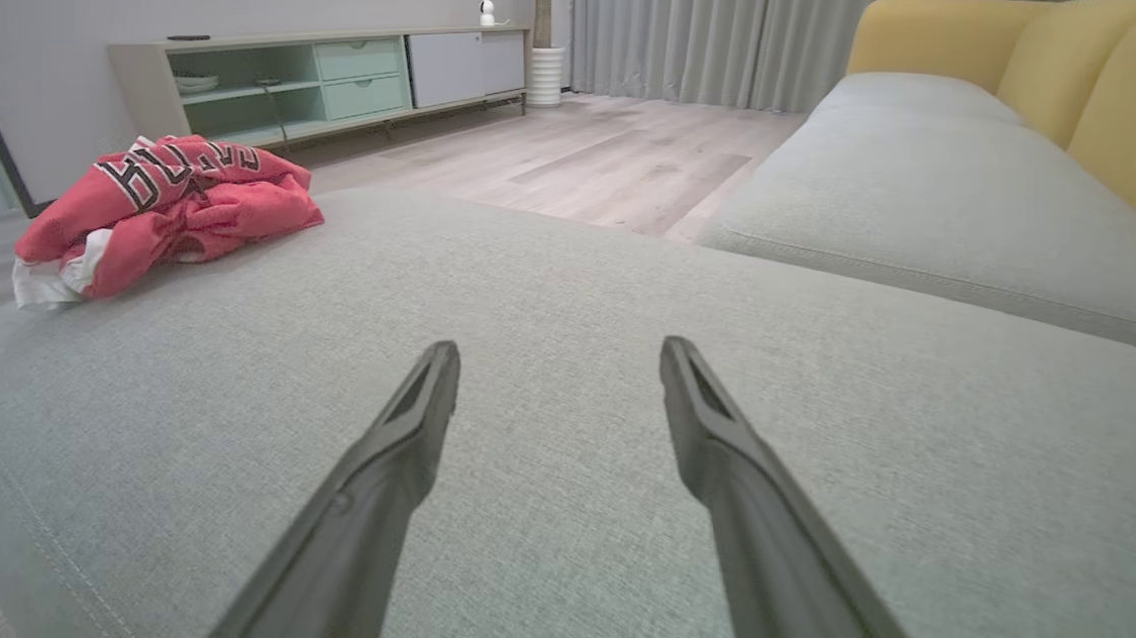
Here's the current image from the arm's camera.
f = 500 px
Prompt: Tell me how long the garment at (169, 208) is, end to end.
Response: ~24.2 centimeters

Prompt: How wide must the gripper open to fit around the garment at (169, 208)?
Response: ~9.7 centimeters

